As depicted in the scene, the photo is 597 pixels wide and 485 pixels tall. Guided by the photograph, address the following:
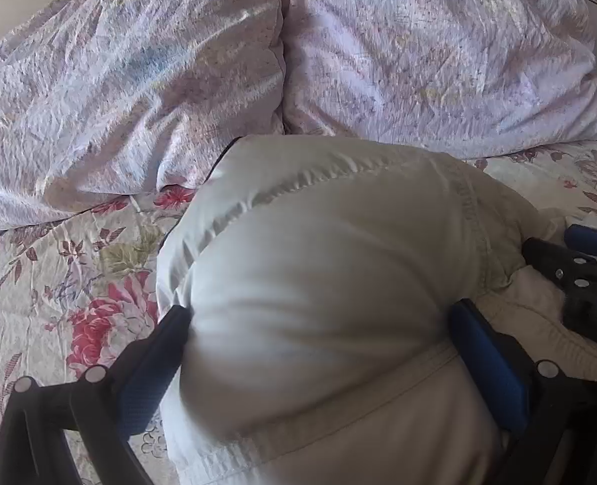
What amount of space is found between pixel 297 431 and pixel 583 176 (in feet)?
1.36

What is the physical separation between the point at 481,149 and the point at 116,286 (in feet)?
1.30

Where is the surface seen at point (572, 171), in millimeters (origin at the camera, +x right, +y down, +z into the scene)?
(336, -83, 259)

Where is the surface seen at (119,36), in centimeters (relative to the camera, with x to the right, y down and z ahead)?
(-20.5, -22.1, 24.0)

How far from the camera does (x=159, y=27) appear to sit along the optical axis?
0.779 ft

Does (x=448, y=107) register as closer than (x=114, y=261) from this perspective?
No

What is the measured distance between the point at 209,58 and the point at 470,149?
0.29 metres

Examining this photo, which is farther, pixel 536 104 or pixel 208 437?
pixel 536 104

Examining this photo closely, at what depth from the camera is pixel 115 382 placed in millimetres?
66

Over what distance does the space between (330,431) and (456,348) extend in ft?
0.17

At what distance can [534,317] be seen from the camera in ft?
0.30

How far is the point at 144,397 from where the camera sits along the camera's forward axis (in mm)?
73

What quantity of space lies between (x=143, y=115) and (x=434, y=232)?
0.29 meters

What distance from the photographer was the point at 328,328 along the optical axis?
0.295ft

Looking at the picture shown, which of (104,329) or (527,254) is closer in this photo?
(527,254)

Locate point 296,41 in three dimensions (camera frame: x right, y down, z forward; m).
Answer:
(-0.007, -0.222, 0.289)

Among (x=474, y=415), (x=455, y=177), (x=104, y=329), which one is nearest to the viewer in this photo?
(x=474, y=415)

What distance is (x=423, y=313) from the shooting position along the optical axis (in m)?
0.10

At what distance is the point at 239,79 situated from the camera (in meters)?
0.27

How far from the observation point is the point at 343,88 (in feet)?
0.95

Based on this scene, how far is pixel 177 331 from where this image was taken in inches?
3.91

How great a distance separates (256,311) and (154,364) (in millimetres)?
37

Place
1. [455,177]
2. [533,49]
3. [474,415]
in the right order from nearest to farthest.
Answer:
[474,415]
[455,177]
[533,49]
